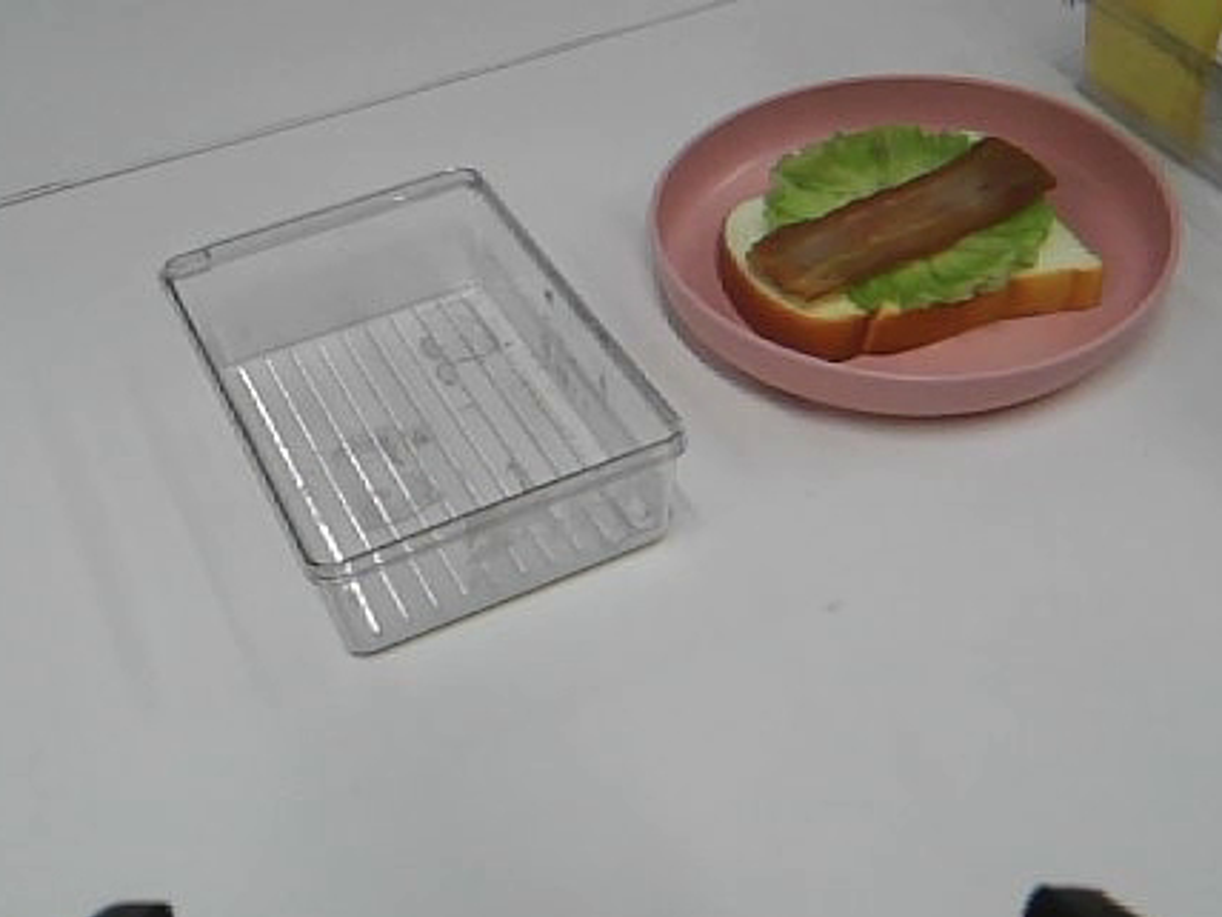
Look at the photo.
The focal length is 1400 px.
- If I add a logo on one half, which half makes it overlap the brown bacon strip at 823,255, left or right?
A. right
B. left
- A
- To shove the plate at 1109,192 toward the middle of the image, which side of it do you press on, left or right?
A. left
B. right
- B
